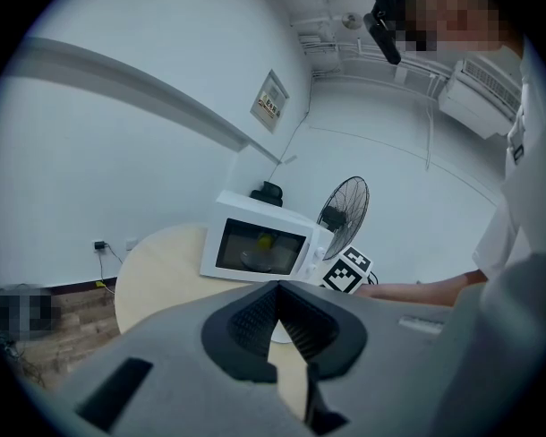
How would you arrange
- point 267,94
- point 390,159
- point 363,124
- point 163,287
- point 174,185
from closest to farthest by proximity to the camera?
point 163,287 → point 174,185 → point 267,94 → point 390,159 → point 363,124

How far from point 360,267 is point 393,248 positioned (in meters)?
1.565

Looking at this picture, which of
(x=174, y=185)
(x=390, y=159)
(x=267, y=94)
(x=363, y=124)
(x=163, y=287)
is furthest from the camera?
(x=363, y=124)

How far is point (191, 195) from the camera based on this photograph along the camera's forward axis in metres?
1.095

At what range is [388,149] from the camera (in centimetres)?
120.4

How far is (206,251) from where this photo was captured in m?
0.367

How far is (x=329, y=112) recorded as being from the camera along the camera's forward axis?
1526 mm

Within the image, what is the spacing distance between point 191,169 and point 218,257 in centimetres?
96.0

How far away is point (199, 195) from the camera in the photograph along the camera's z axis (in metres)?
1.158

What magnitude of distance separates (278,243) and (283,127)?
1.641 meters

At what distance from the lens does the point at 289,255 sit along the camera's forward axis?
1.527ft

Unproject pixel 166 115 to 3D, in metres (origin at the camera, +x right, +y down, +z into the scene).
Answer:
(-0.734, -0.706, 0.639)

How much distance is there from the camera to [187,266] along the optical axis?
0.406m

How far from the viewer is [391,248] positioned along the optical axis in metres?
1.197

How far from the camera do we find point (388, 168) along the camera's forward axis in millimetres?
1220

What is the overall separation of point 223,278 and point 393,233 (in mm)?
1686

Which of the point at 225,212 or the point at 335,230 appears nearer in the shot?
the point at 225,212

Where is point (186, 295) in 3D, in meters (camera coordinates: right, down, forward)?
(-0.233, 0.210, 0.300)

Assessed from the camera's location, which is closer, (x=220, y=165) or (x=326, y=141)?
(x=220, y=165)

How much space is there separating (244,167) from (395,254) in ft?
6.350

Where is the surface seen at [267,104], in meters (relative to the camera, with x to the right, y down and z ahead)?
(-0.062, -1.199, 1.163)

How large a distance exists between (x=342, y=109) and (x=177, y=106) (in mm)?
1948
